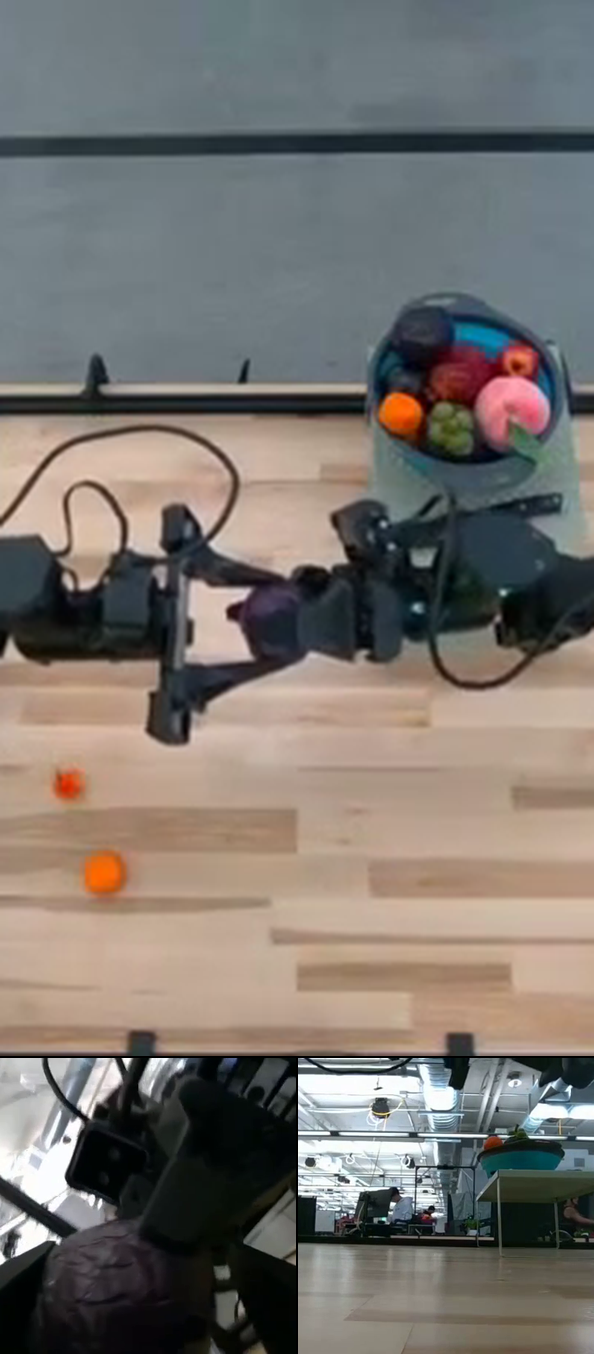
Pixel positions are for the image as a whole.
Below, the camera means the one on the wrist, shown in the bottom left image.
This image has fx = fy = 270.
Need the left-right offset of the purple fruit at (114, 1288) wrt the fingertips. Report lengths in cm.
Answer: left: 1 centimetre
